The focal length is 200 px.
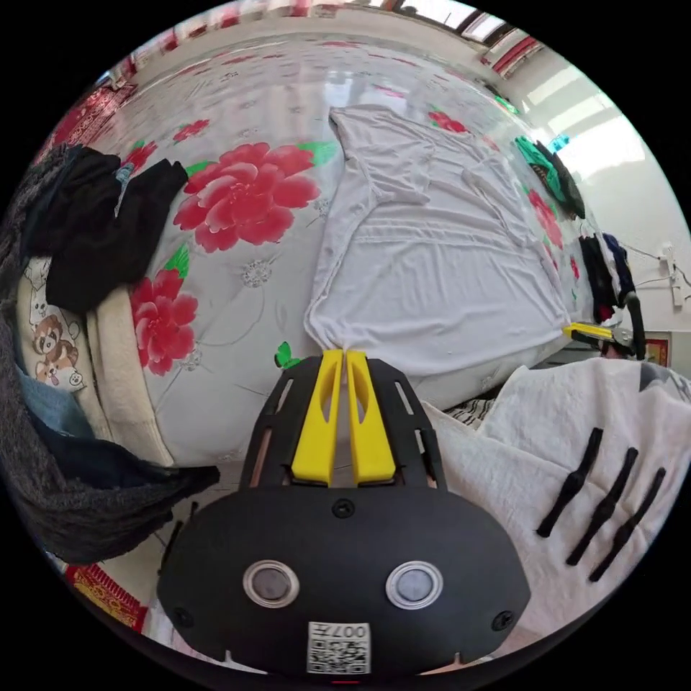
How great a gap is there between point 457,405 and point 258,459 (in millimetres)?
270

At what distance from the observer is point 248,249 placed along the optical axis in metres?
0.18

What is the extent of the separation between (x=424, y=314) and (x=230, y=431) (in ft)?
0.82

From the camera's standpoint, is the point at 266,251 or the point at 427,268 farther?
the point at 427,268

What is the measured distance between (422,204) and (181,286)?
1.020 feet

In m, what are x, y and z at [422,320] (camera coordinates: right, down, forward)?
(0.083, -0.035, 0.219)

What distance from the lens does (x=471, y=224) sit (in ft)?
0.79

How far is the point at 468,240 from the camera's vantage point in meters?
0.24

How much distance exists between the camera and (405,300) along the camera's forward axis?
8.51 inches

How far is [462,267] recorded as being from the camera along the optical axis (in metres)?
0.23

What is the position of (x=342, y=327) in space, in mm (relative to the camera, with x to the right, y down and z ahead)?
(-6, -24, 200)

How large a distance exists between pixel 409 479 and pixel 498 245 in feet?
1.23

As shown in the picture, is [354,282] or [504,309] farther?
[504,309]

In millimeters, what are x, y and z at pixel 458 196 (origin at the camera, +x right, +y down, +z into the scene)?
(173, -247, 236)

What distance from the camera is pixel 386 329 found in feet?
0.69

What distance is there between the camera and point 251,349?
0.19 meters

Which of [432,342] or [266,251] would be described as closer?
[266,251]

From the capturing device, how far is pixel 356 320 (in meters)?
0.20

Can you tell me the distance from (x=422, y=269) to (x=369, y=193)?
4.61 inches

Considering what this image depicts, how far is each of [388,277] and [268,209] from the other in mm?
158

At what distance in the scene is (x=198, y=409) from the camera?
17.6 centimetres
